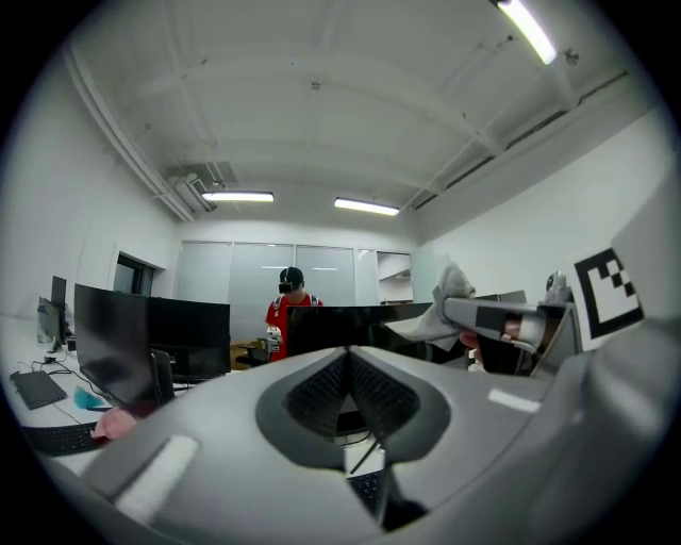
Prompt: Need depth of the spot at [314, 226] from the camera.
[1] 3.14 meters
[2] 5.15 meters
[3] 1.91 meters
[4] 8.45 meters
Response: [1]

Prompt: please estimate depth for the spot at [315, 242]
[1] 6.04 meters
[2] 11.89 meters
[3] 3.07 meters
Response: [3]

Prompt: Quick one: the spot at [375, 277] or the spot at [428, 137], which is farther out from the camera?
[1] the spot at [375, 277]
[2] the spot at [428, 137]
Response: [1]

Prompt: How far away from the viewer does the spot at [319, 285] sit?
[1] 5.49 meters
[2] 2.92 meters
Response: [2]

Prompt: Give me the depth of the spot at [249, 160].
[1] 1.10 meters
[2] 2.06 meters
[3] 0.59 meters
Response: [2]

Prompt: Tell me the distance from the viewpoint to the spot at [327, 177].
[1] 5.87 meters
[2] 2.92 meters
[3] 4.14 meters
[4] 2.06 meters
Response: [2]

